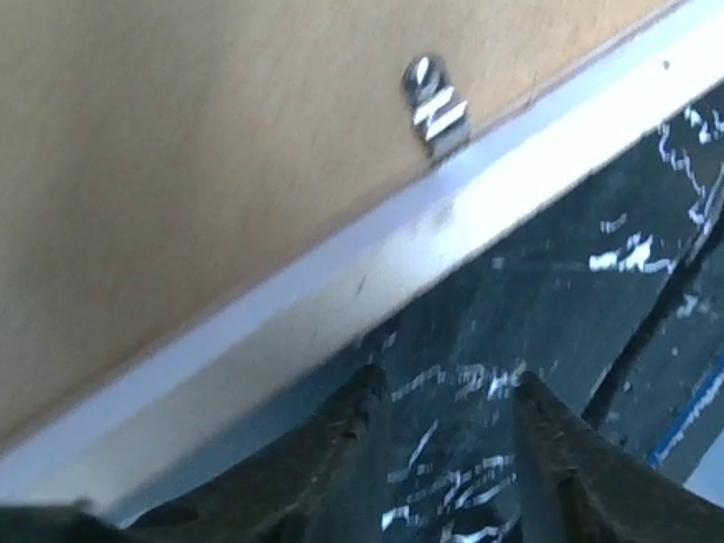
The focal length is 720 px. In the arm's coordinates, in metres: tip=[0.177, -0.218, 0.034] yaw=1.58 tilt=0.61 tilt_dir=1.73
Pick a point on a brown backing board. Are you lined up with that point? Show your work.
Brown backing board: at (89, 114)
Spot straight below the gripper: (404, 328)
Error right in the picture ≈ -0.044 m
Error up in the picture ≈ 0.073 m
Picture right, in the arm's axes = (cos(yaw), sin(yaw)) = (cos(1.58), sin(1.58)) = (-0.009, 1.000)
Picture up, in the arm's axes = (-sin(yaw), cos(yaw)) = (-1.000, -0.009)
Move = error right × picture right + error up × picture up = -0.044 × (-0.009, 1.000) + 0.073 × (-1.000, -0.009) = (-0.073, -0.045) m
Target = tip + move = (0.177, -0.218) + (-0.073, -0.045) = (0.104, -0.263) m
Length of the move = √((-0.073)² + (-0.045)²) = 0.086 m
Lined up (within 0.02 m)? 0.086 ≥ 0.02, so no
